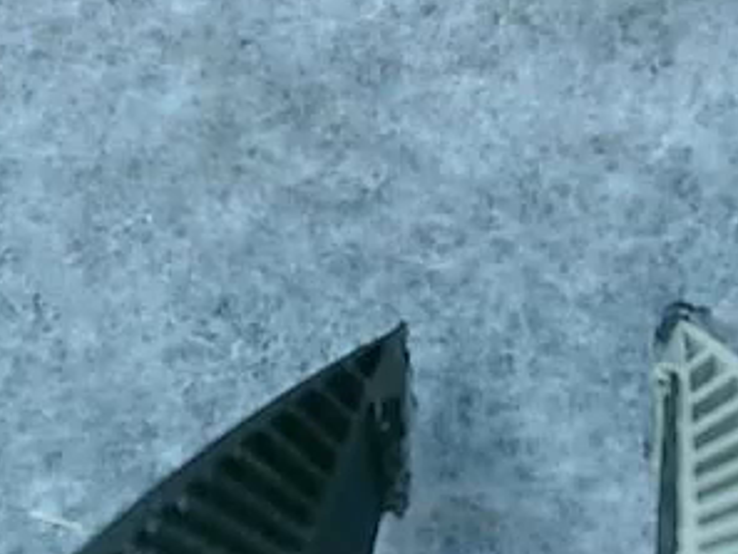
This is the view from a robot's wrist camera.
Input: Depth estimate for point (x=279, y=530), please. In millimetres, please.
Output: 108
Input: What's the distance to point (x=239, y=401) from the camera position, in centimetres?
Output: 15.0
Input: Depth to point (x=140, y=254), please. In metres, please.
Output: 0.152
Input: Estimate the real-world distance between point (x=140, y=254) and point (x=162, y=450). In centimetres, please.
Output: 2.6
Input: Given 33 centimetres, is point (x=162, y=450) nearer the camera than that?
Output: Yes
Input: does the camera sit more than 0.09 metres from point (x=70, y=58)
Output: Yes
